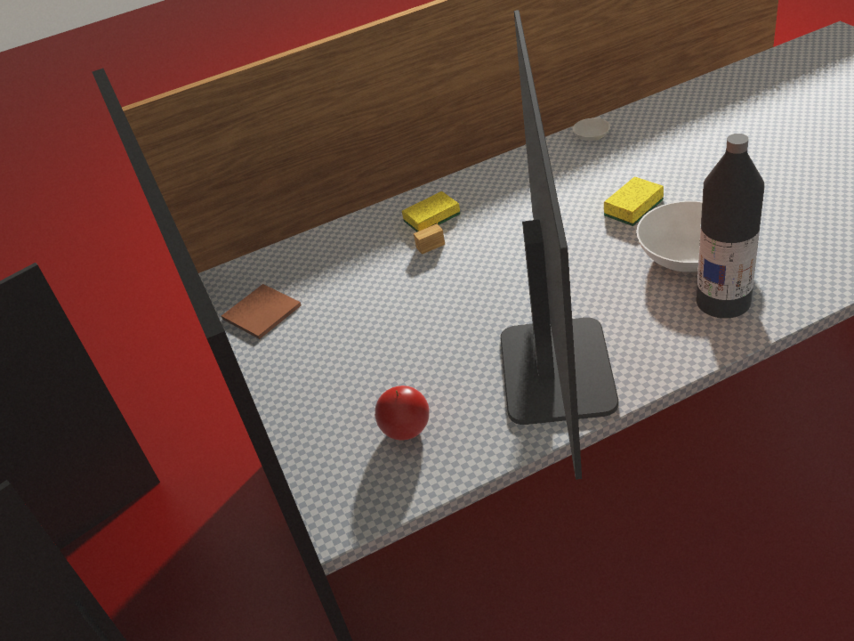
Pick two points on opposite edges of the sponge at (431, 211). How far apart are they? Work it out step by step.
Real size ≈ 10.7 cm
Opposite edges: (407, 224), (454, 200)
Apparent size = √((454 - 407)² + (224 - 200)²) = 53 px
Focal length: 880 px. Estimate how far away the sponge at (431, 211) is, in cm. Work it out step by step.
Depth = focal length × real size / apparent size = 880 × 10.7 / 53 = 177.7 cm
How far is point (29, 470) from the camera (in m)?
2.208
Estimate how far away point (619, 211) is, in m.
1.674
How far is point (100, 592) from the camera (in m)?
2.257
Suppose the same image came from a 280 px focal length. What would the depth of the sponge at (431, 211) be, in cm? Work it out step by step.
Depth = focal length × real size / apparent size = 280 × 10.7 / 53 = 56.5 cm
